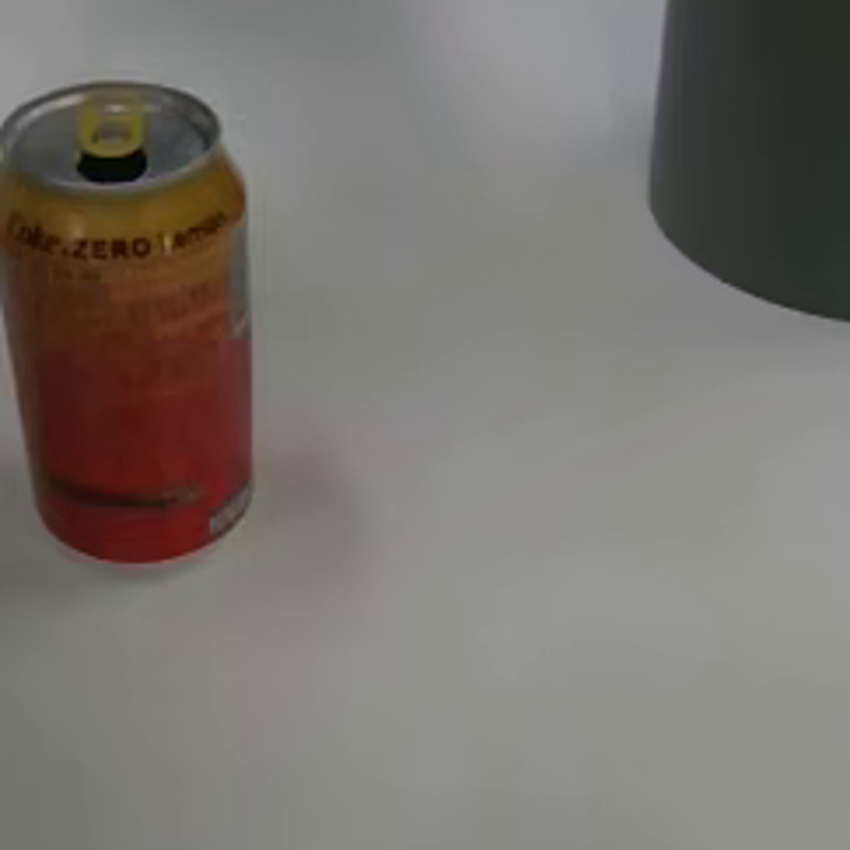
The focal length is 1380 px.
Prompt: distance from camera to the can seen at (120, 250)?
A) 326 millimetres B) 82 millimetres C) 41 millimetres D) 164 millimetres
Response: A)

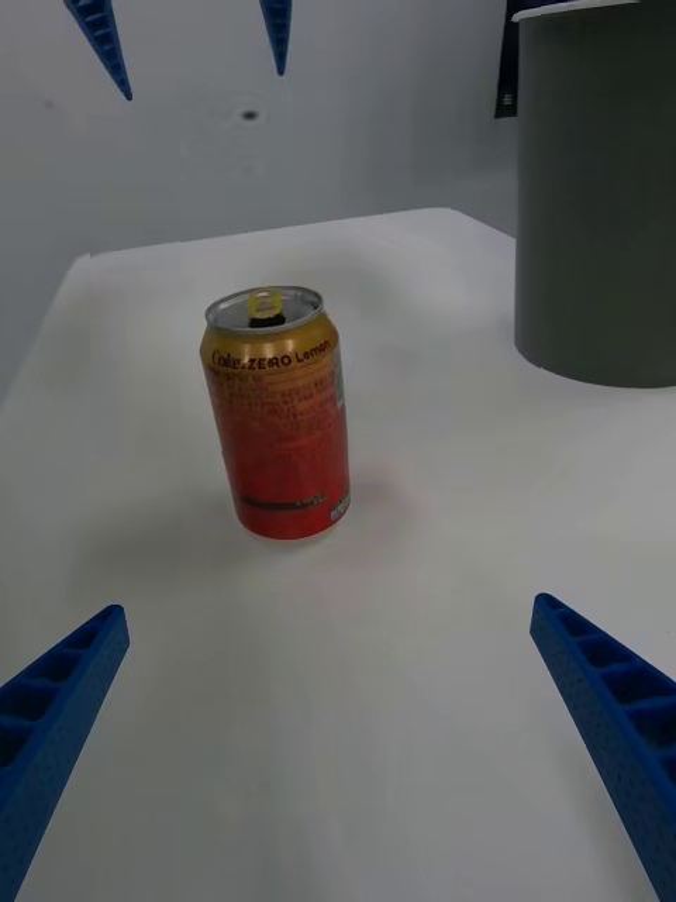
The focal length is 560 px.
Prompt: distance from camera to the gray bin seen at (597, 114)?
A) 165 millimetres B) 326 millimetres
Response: B)

